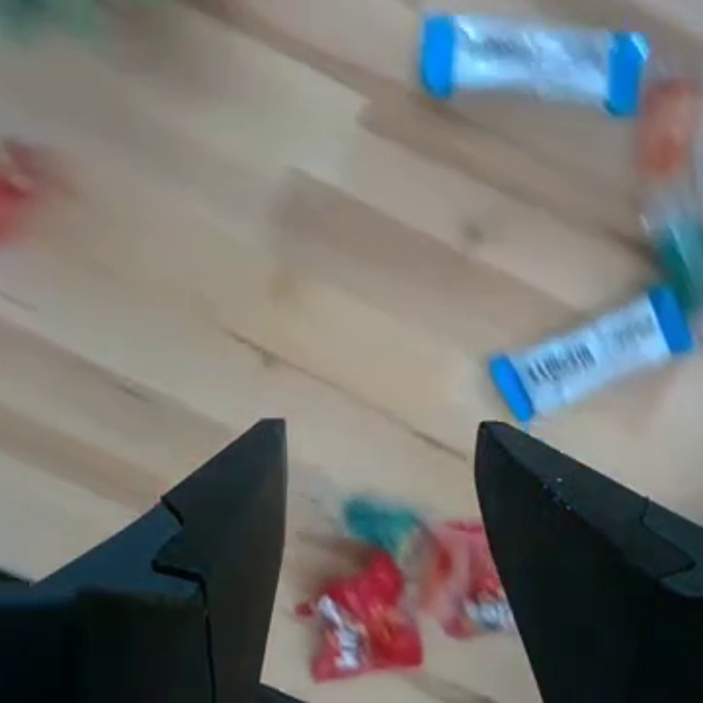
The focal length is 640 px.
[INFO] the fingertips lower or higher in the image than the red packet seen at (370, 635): higher
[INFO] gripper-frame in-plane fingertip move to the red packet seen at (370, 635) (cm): right by 0.7 and down by 21.4
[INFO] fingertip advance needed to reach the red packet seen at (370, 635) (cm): 17.3
